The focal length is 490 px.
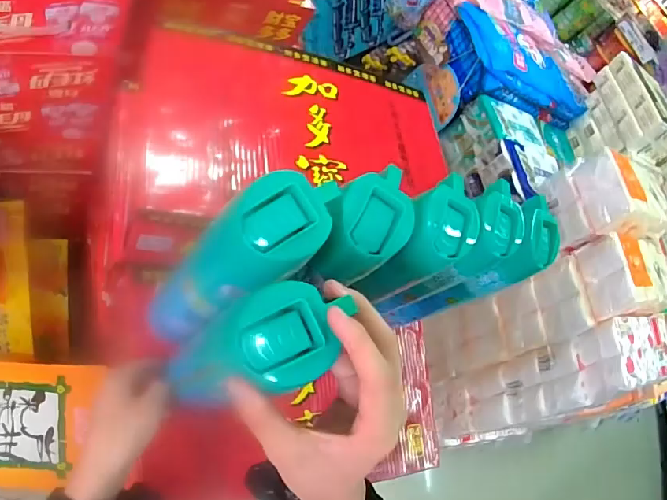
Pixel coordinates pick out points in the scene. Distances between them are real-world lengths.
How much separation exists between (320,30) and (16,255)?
1.71 meters

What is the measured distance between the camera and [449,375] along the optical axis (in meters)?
1.39

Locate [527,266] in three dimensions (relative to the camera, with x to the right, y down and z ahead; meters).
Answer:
(0.188, 0.014, 0.437)

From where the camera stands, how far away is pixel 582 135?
163.5 centimetres

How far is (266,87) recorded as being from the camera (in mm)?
546

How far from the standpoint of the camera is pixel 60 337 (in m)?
0.98

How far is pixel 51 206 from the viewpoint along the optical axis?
0.97 m

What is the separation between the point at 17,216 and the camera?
2.695 feet

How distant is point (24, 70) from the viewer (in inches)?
23.12

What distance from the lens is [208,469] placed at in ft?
1.50

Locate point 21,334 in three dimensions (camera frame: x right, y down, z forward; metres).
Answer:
(-0.566, 0.158, 0.746)

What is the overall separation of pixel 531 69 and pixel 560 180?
61.6cm

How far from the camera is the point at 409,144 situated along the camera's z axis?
2.095 ft

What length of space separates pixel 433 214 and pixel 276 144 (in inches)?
8.97

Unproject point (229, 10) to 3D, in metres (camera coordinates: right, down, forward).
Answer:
(-0.163, -0.430, 0.779)
